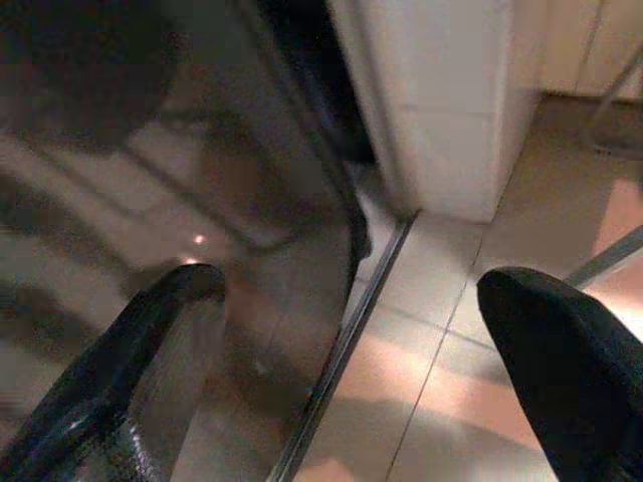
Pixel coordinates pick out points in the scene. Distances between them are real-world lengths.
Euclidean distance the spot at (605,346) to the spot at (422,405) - 0.657m
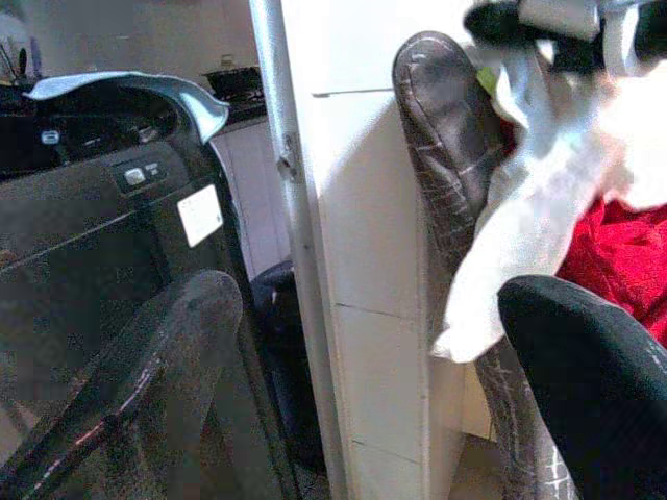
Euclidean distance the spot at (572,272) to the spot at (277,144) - 0.335m
